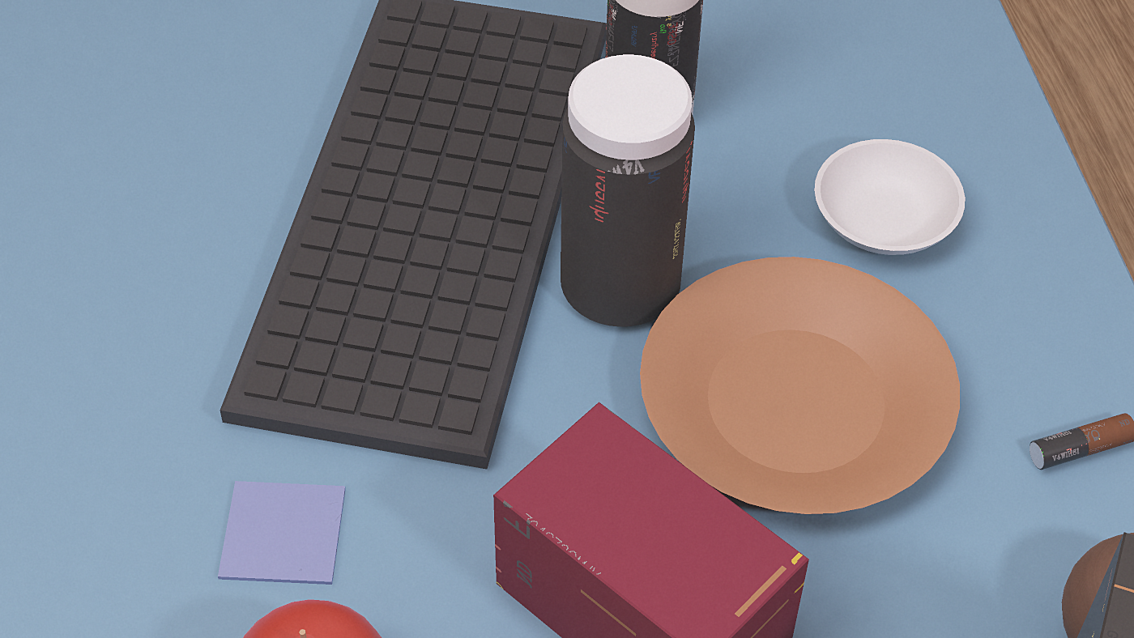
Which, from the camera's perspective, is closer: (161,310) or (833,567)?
(833,567)

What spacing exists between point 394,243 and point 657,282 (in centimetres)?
13.8

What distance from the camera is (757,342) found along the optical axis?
0.961m

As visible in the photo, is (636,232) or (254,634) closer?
(254,634)

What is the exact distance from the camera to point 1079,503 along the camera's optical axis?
91.0 centimetres

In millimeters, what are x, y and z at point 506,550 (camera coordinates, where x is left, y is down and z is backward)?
(26, 101, -846)

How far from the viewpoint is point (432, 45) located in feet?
3.513

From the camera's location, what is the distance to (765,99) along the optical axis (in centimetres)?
107.2

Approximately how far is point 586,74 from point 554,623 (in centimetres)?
24.9

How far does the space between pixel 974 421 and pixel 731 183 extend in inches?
7.44

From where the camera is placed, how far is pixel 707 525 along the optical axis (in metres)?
0.812

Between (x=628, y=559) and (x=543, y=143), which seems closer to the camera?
(x=628, y=559)

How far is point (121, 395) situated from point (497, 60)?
0.283 m

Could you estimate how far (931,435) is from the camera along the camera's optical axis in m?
0.911

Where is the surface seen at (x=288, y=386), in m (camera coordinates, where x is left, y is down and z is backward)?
(0.133, 0.032, -0.925)

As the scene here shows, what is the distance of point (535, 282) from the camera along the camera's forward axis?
97.5cm

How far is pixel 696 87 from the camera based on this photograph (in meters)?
1.077
